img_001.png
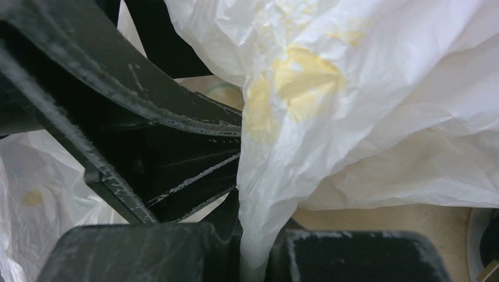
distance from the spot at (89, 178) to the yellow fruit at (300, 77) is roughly 2.8in
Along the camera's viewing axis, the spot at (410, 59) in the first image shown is 3.2in out.
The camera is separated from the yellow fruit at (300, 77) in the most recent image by 3.1in.
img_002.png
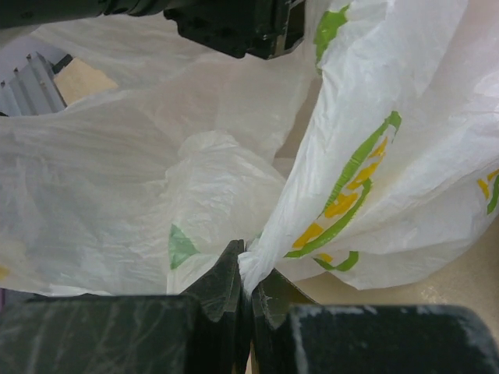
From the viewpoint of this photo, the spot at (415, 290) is 9.1in away.
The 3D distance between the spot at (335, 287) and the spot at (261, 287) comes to 7.0in.
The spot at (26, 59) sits 20.3in from the camera.
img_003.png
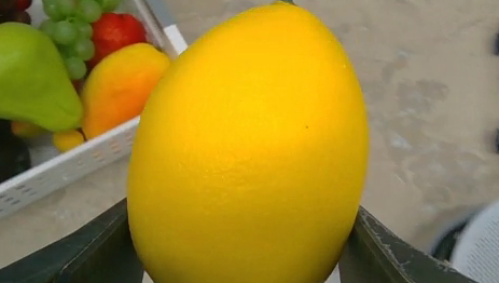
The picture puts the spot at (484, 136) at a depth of 18.7in.
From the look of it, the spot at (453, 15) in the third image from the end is 3.0in from the camera.
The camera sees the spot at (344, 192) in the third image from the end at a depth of 6.4in.
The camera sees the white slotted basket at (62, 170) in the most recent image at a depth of 14.4in.
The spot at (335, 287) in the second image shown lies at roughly 9.8in from the camera.
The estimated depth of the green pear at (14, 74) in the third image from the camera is 12.7in.
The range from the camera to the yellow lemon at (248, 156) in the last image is 4.0in.
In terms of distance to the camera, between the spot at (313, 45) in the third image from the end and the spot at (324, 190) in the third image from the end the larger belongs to the spot at (324, 190) in the third image from the end.
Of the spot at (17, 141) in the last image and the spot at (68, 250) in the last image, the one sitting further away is the spot at (17, 141) in the last image.
